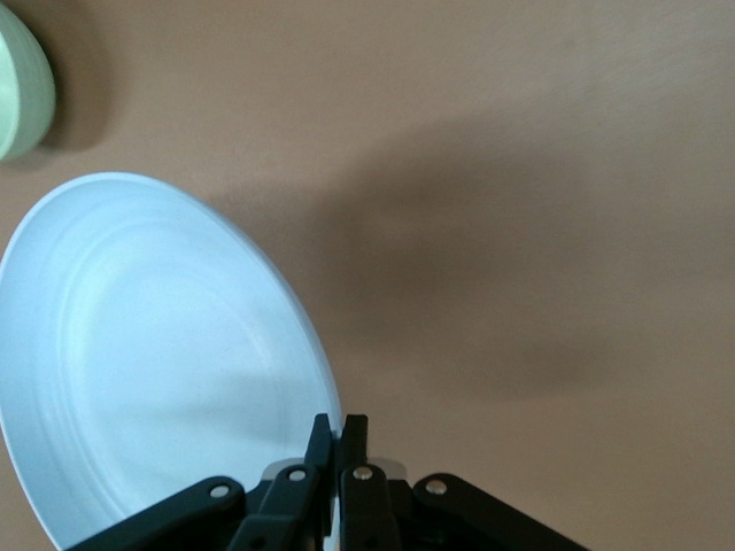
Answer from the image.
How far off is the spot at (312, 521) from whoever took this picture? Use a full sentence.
The camera is separated from the spot at (312, 521) by 11.1 cm.
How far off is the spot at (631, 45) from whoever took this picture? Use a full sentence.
The camera is separated from the spot at (631, 45) by 25.1 cm.
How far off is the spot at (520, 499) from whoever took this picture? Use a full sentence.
The camera is separated from the spot at (520, 499) by 34.8 cm.
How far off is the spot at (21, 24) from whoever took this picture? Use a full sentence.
The camera is separated from the spot at (21, 24) by 32.9 cm.
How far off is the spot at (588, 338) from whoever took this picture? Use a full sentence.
The camera is separated from the spot at (588, 338) by 30.2 cm.
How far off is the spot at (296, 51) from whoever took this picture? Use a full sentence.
The camera is separated from the spot at (296, 51) by 30.1 cm.
